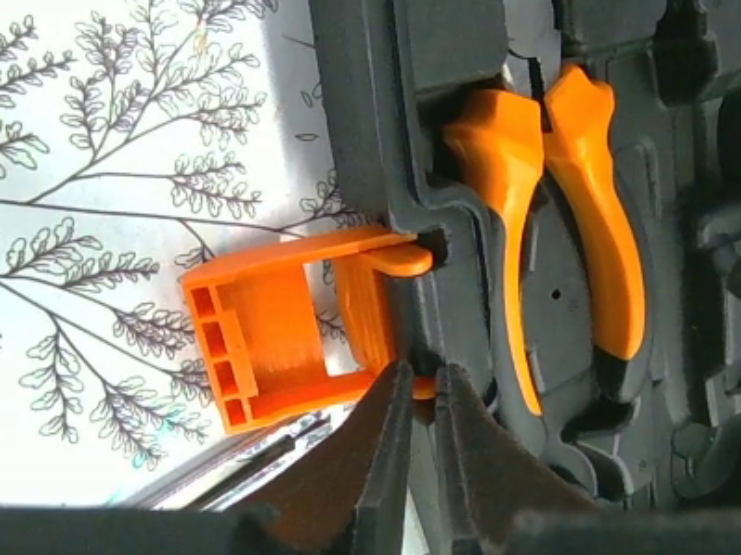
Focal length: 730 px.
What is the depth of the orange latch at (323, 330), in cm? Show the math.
Physical span ≈ 3.7 cm
Edge pixels: (297, 239), (344, 403)
Apparent span = √((344 − 297)² + (403 − 239)²) = 171 px
Distance from the camera = focal length × physical span / apparent span = 730 × 3.7 / 171 = 15.8 cm
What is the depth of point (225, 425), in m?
0.149
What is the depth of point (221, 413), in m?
0.148
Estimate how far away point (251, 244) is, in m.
0.153
